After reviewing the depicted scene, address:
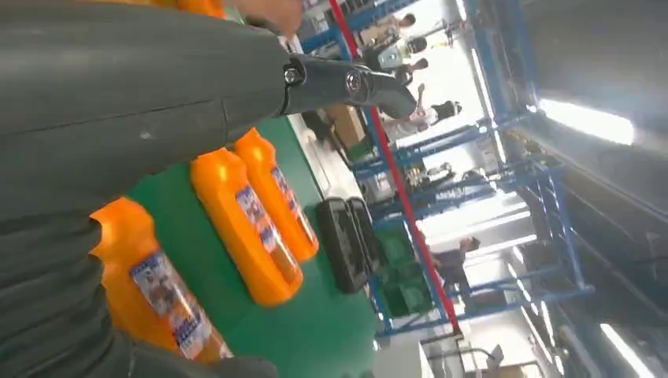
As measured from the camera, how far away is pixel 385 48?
126.79 inches

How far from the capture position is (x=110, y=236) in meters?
0.264
